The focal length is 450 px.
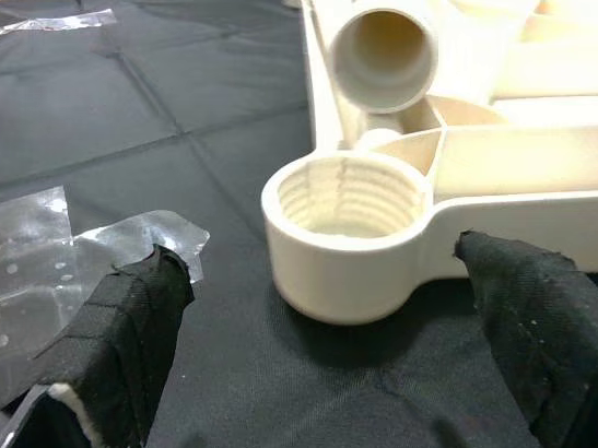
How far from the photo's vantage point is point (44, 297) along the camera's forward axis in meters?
0.18

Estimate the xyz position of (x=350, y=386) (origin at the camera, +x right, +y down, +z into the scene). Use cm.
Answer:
(1.7, 5.3, 14.7)

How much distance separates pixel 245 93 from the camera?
337 mm

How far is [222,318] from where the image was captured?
0.560 feet

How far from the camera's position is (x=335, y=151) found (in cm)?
17.4

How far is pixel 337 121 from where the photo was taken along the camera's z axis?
0.20 metres

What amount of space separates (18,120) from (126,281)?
30.2 centimetres

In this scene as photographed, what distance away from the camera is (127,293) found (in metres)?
0.08

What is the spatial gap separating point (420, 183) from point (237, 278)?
0.272 ft

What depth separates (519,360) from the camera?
0.08 metres

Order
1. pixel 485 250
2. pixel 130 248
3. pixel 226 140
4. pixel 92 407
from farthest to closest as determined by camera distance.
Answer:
pixel 226 140 → pixel 130 248 → pixel 485 250 → pixel 92 407

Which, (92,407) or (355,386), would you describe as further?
(355,386)

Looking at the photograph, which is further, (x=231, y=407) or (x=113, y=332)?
(x=231, y=407)

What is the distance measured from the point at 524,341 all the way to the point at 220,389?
10.2cm

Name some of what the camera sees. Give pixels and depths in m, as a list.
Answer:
- threaded corner socket [348,211]: 0.185 m

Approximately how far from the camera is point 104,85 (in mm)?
363

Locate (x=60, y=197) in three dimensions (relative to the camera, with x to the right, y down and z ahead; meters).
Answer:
(-0.128, -0.014, 0.239)

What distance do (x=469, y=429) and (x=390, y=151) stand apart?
10.2 centimetres
